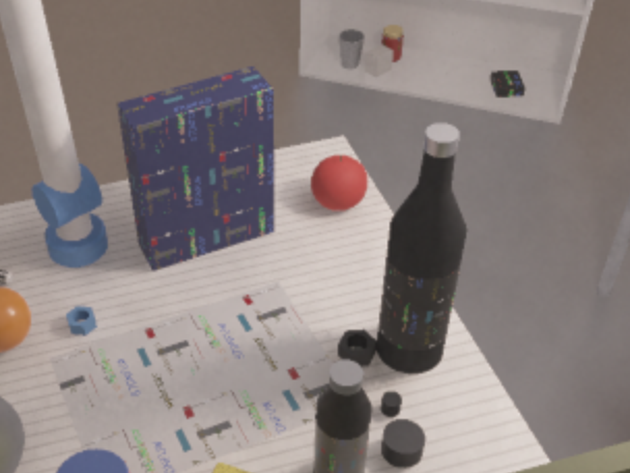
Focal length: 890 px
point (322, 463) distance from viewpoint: 0.860 m.
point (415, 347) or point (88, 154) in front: Point (415, 347).
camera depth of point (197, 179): 1.060 m.
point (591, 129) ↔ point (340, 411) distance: 1.839 m.
